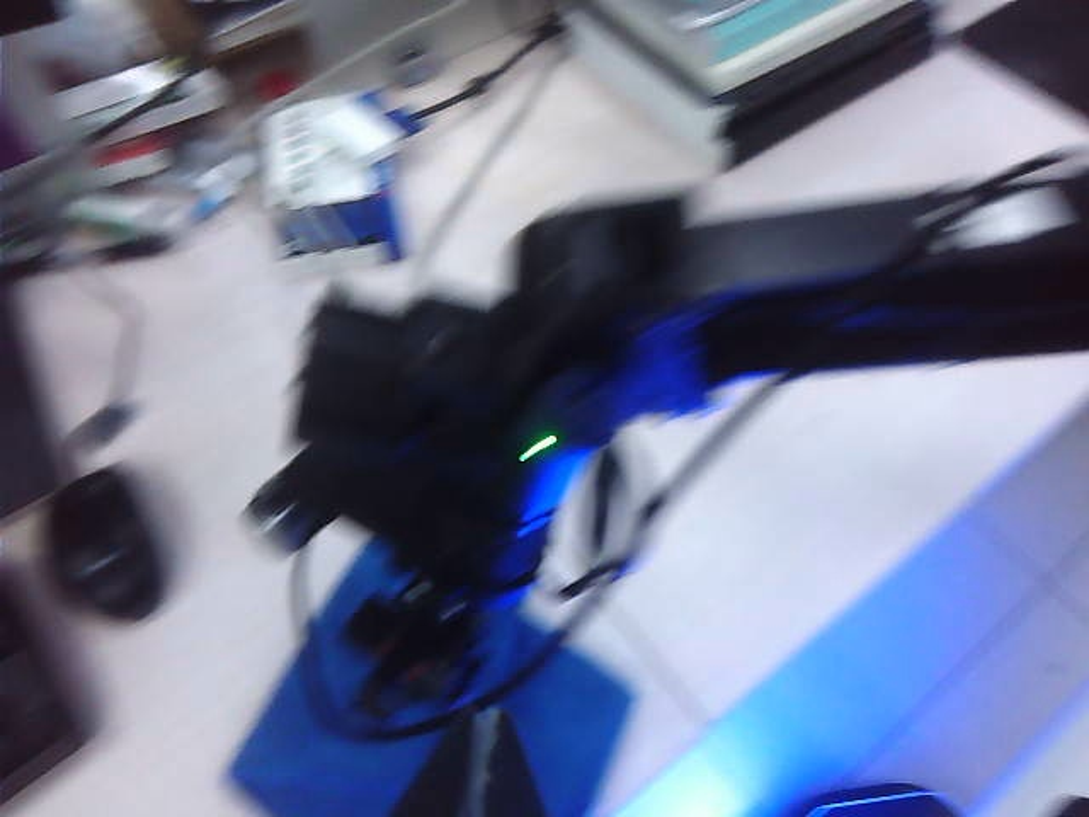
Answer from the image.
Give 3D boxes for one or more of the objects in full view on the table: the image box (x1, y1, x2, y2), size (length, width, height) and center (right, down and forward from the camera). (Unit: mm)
- black computer mouse: [46, 468, 165, 620]; [100, 56, 32]; [-270, 87, 486] mm

